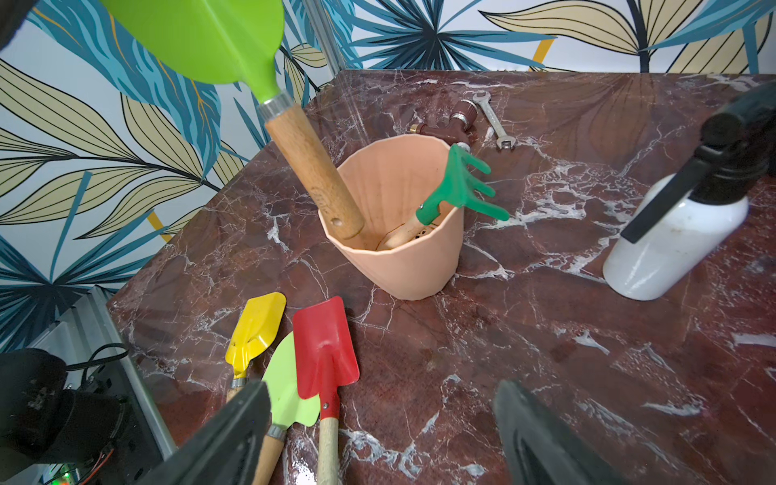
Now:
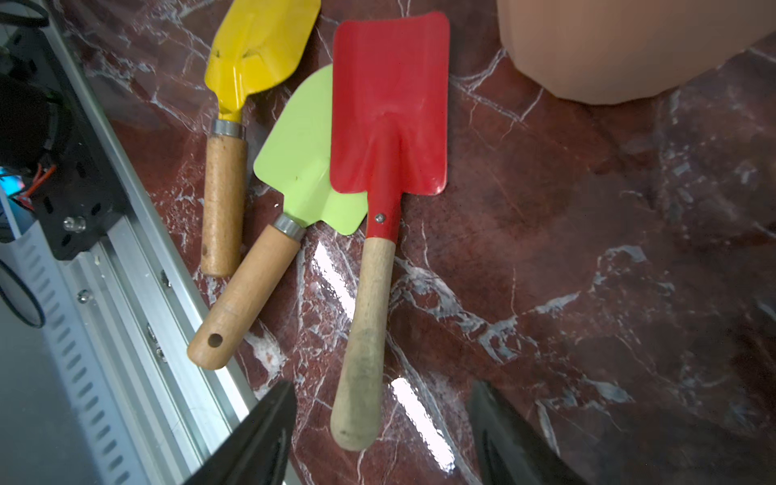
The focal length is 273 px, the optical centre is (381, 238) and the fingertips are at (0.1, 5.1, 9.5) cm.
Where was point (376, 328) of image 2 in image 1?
[330, 476]
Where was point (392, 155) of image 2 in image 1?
[329, 367]
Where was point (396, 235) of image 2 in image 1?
[337, 414]
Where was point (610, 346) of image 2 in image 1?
[463, 438]
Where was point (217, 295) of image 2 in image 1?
out of view
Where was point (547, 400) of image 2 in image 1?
out of view
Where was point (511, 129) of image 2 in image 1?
[383, 334]
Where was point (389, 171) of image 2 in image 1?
[328, 377]
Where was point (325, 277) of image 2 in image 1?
[302, 463]
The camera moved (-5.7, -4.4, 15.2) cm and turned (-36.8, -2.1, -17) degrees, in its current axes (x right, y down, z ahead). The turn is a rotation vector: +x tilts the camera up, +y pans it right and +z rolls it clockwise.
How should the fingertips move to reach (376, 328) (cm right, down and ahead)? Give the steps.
Match in image 1: (330, 476)
Lens distortion: small, but non-square pixels can throw off triangulation
Depth by eye ≈ 13.0 cm
Right of the camera ≈ -0.2 cm
Down from the camera ≈ 4.0 cm
From the fingertips = (right, down, depth) - fingertips = (-0.2, 4.0, 13.0) - (0.1, 5.1, 9.5) = (-0.3, -1.1, 3.5) cm
Would closing now pinch that exact spot? no
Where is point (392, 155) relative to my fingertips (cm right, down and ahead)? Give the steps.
Match in image 1: (329, 367)
Lens distortion: small
Corrected for the turn = (329, 367) rotated by (36.8, 2.1, 17) degrees = (335, 167)
Disparity in x = 335 - 392 = -57 px
Pixels from centre = 335 - 381 = -46 px
Depth = (focal length * move right - pixels from centre * move ahead) / disparity = (273 * (-5.7) - (-46) * 15.2) / (-57) = (-1556.1 - (-699.2)) / (-57) = -856.9 / (-57) = 15.0 cm
Right of the camera ≈ 0.6 cm
Down from the camera ≈ -4.3 cm
From the fingertips = (right, down, depth) - fingertips = (0.6, -4.3, 15.0) - (0.1, 5.1, 9.5) = (0.5, -9.4, 5.5) cm
Would closing now pinch that exact spot? no
